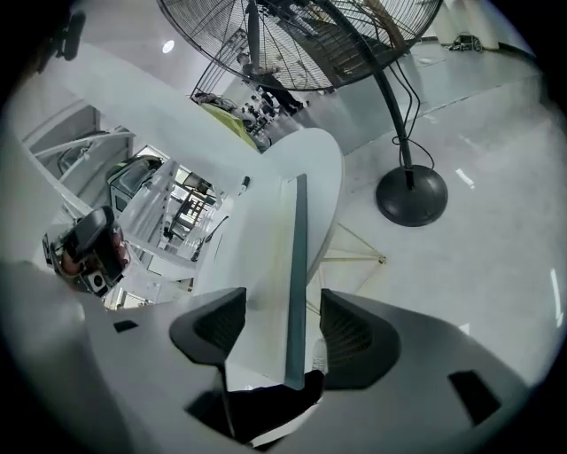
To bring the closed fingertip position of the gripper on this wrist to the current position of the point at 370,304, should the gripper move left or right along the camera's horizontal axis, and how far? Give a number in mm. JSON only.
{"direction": "right", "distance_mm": 54}

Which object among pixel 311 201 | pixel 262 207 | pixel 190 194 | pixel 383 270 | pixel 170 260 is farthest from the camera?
pixel 190 194

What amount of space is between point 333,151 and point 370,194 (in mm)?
787

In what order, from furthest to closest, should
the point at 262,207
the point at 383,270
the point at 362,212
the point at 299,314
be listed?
the point at 362,212
the point at 383,270
the point at 262,207
the point at 299,314

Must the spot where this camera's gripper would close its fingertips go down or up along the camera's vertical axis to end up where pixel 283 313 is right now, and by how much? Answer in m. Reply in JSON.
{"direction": "down", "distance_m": 0.028}

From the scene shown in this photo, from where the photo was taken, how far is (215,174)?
0.630 metres

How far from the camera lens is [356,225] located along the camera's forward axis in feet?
2.405

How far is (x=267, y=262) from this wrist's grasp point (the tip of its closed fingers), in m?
0.021

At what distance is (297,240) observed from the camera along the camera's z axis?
0.123 m

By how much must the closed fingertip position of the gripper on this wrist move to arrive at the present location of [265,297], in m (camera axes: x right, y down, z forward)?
(-0.010, 0.015, 0.005)

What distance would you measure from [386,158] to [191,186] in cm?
336.9

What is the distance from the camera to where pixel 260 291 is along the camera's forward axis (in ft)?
0.351

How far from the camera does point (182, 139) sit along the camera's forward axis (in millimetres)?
479

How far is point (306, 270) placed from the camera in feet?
0.355

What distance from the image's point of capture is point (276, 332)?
9.3cm

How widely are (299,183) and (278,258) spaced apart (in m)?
0.093

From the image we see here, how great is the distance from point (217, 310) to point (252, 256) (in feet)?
0.240

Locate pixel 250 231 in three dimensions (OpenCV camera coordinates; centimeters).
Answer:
(-3.9, 1.0, 15.1)

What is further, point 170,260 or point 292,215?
point 170,260

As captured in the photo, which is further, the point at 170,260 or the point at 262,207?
the point at 170,260

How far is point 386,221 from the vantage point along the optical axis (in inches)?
24.24

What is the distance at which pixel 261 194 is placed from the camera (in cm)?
18.0

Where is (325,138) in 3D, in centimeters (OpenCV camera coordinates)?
(6.1, -12.3, 17.0)

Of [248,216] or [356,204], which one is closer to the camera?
[248,216]

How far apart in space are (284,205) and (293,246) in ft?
0.182

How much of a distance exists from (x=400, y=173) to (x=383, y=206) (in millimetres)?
246

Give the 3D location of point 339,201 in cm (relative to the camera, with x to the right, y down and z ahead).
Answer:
(4.8, -1.8, 10.9)
